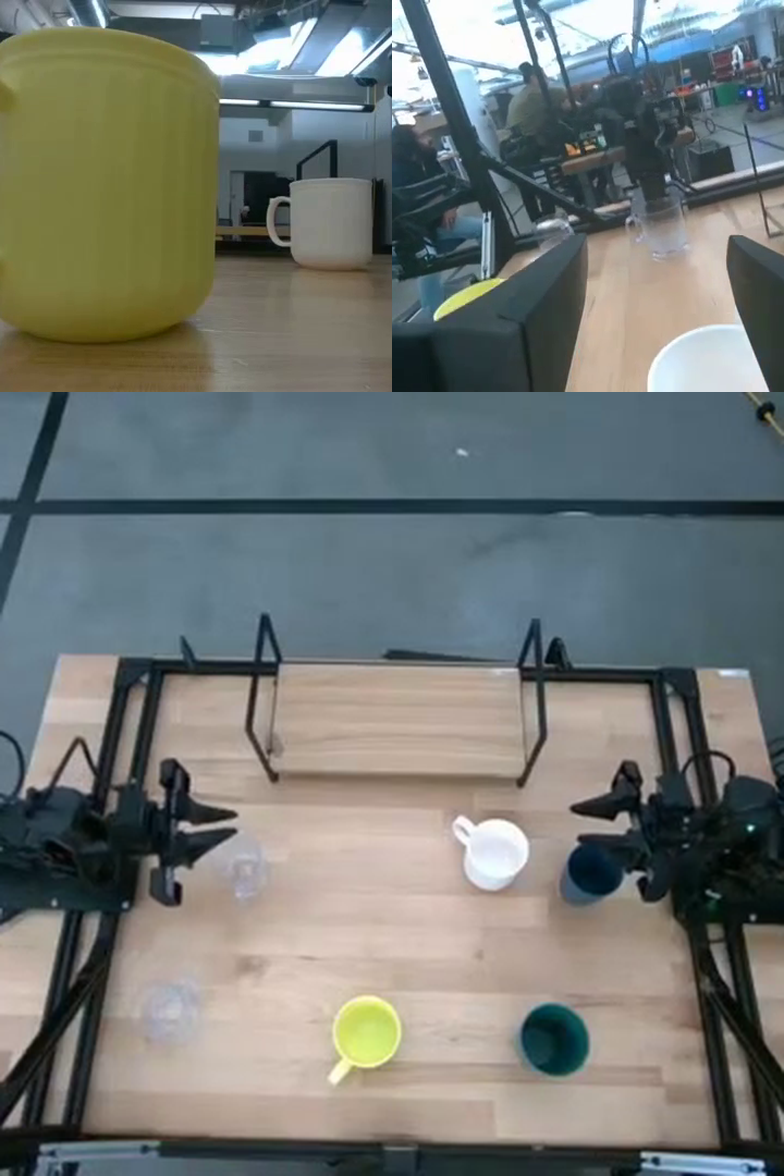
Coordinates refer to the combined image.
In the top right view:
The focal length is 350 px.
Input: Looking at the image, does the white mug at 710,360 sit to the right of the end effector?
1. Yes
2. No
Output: 1
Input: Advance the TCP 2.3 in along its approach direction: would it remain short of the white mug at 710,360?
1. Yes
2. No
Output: 1
